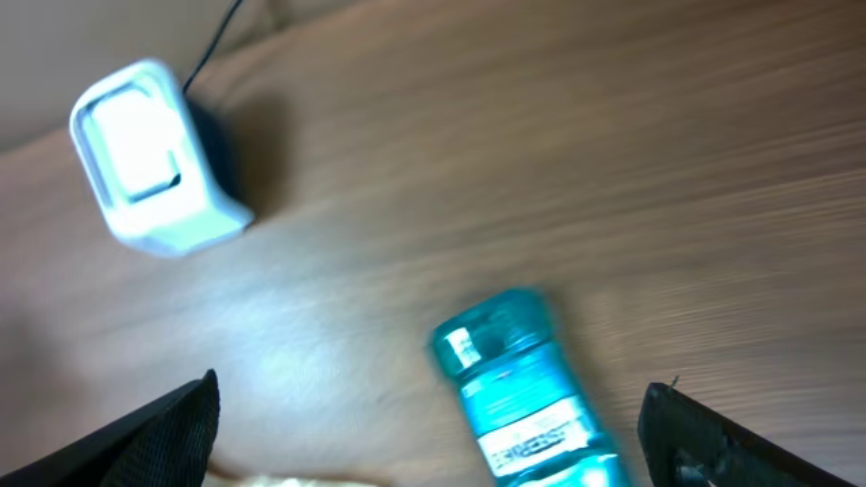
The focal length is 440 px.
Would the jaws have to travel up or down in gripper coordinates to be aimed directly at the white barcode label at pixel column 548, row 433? Down.
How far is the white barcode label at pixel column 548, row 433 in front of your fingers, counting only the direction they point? 0.109 m.
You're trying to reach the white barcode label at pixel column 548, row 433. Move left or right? Right.
